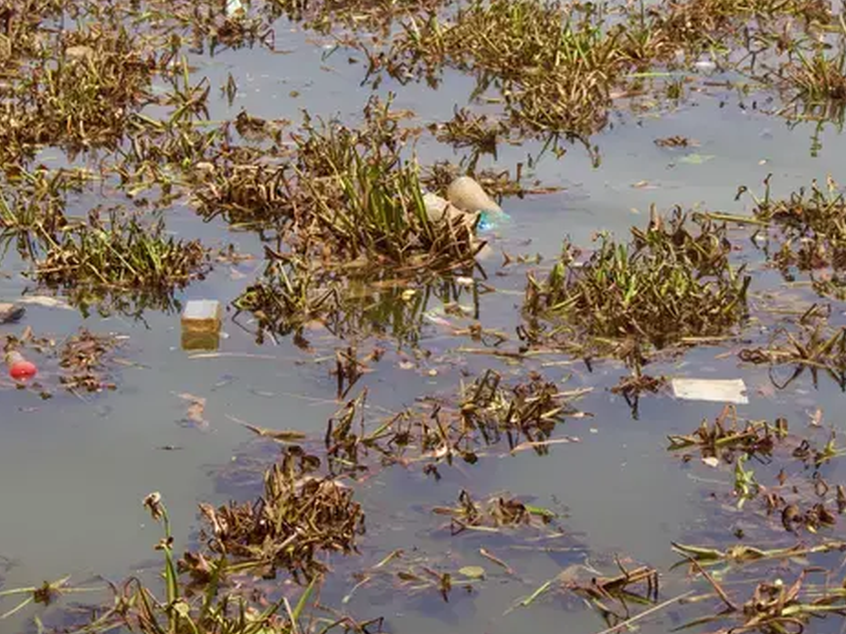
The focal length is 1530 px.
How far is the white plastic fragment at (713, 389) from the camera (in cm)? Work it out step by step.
Opposite edges: (670, 390), (747, 391)
Actual size ≈ 28.3 cm
Apparent size = √((747 − 670)² + (391 − 390)²) = 77 px
Depth = focal length × actual size / apparent size = 1530 × 28.3 / 77 = 562.3 cm
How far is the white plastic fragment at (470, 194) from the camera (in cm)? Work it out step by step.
Opposite edges: (456, 176), (492, 212)
Actual size ≈ 24.1 cm
Apparent size = √((492 − 456)² + (212 − 176)²) = 51 px
Depth = focal length × actual size / apparent size = 1530 × 24.1 / 51 = 723.0 cm
